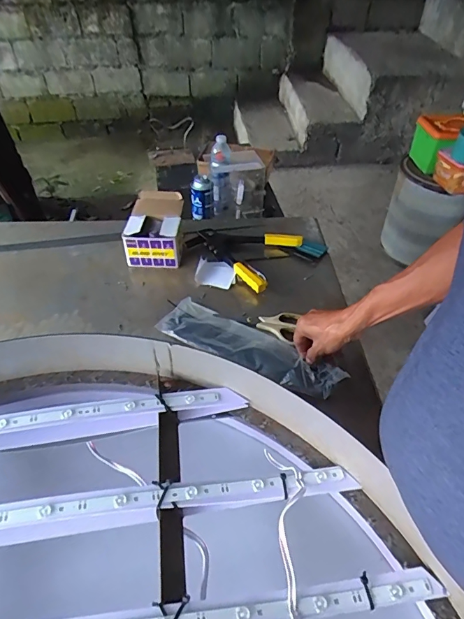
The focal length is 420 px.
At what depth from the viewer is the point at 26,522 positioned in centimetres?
43.3

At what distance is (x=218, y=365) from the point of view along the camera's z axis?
54.7 cm

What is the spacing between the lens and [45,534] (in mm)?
444

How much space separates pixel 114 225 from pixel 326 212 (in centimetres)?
179.0

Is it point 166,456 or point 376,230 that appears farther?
point 376,230

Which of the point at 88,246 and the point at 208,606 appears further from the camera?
the point at 88,246

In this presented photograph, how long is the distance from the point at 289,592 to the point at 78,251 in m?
0.803

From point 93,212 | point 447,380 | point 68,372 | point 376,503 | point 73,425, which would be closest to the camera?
point 447,380

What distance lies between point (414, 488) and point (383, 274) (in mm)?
1903

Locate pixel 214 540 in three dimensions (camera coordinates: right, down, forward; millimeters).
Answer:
(-24, 305, 552)

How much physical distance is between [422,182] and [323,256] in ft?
4.033

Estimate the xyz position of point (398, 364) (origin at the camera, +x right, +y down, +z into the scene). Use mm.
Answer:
(662, 218, 1659)

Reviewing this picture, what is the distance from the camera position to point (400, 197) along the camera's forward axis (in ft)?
6.415

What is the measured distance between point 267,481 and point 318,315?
0.264 m

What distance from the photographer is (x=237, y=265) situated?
87.2 cm

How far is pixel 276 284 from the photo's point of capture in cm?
89.5

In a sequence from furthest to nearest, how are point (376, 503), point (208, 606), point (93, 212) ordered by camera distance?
point (93, 212) > point (376, 503) > point (208, 606)

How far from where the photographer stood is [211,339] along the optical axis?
29.55 inches

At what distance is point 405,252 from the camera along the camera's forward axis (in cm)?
200.6

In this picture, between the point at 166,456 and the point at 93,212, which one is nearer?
the point at 166,456

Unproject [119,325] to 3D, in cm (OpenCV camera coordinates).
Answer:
(-21.4, 3.0, 79.2)

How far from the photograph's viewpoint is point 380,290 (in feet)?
1.865

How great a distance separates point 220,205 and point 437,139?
1.101 m
